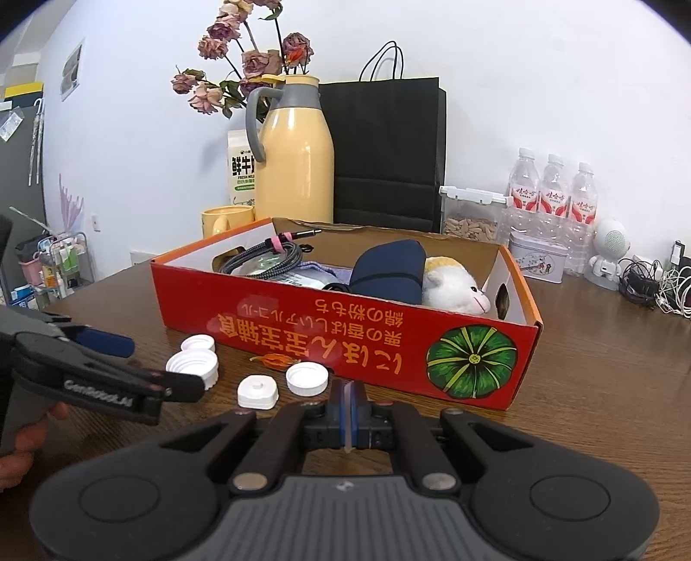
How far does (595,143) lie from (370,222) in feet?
1.65

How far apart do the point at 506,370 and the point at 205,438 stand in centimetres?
18.1

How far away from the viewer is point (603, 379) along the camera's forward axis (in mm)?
227

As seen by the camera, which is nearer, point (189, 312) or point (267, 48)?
point (189, 312)

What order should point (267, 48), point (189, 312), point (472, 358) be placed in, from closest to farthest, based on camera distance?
point (472, 358) < point (189, 312) < point (267, 48)

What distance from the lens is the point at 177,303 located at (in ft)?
0.88

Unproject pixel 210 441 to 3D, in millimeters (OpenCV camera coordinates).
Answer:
(-35, 34, 74)

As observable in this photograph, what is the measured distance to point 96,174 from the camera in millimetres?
1107

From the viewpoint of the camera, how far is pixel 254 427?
8.3 centimetres

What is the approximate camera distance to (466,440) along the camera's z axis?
70 mm

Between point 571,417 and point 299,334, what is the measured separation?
0.22 metres

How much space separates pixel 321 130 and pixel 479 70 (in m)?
0.36

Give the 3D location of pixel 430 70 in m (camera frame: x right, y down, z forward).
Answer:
(0.173, -0.496, 0.507)

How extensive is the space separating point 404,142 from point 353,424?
1.759 feet

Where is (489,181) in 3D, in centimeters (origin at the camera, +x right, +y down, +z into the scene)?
(28.9, -26.2, 56.2)

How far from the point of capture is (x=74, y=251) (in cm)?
119.1

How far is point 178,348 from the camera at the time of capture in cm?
26.2

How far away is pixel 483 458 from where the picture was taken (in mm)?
60

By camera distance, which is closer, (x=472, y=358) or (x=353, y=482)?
(x=353, y=482)

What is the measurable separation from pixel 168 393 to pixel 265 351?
103 millimetres

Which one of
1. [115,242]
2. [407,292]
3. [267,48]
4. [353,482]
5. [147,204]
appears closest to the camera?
[353,482]

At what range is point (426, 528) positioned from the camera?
0.04m

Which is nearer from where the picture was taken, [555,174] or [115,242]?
[555,174]
